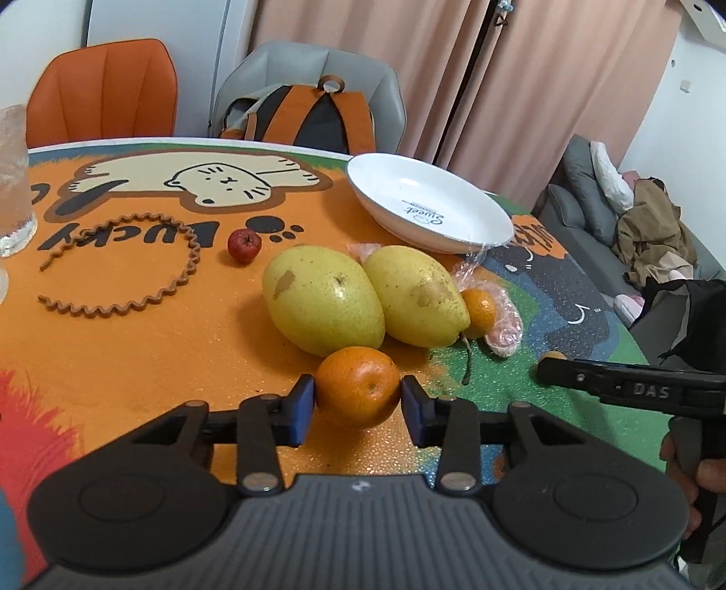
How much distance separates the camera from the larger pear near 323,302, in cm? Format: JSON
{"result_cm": 17.6}
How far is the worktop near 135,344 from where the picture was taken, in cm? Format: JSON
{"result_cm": 17.6}
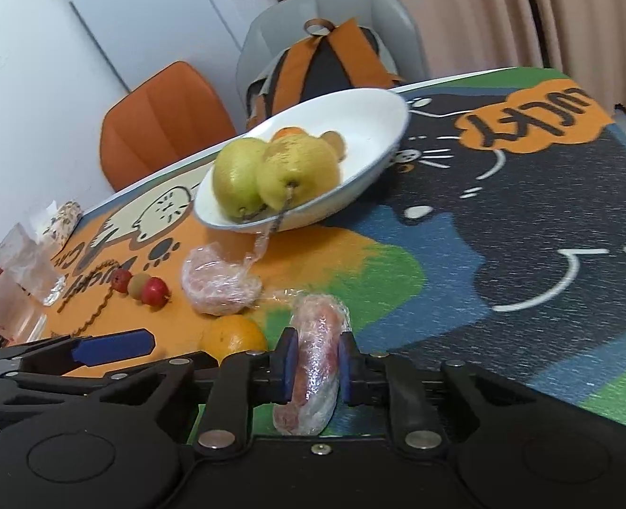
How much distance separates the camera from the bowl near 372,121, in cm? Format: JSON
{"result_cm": 31.1}
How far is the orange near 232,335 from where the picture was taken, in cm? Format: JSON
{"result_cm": 18.6}
